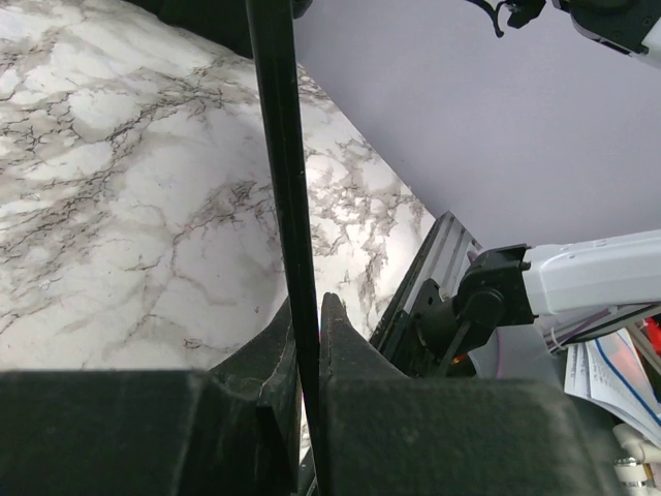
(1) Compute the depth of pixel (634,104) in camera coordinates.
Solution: around 0.539 metres
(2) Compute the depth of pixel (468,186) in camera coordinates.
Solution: around 0.682 metres
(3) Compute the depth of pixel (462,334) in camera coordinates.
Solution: around 0.417 metres
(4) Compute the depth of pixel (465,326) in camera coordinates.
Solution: around 0.414 metres
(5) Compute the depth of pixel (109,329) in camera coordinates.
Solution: around 0.269 metres
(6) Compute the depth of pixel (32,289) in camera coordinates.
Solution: around 0.251 metres
